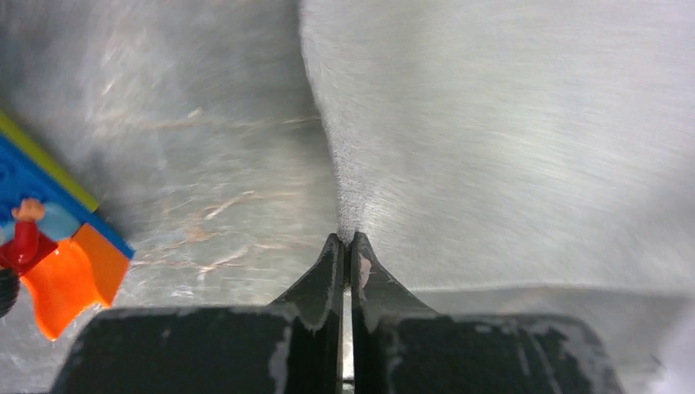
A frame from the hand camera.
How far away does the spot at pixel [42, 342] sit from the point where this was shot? 231 millimeters
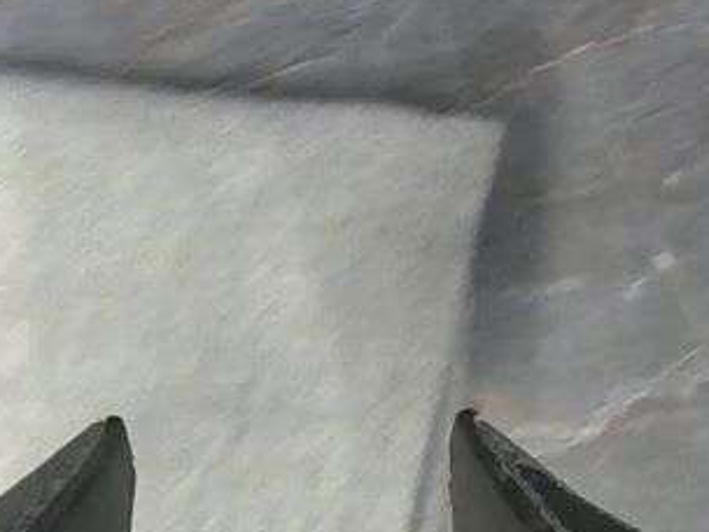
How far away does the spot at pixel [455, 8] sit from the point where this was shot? 204 millimeters
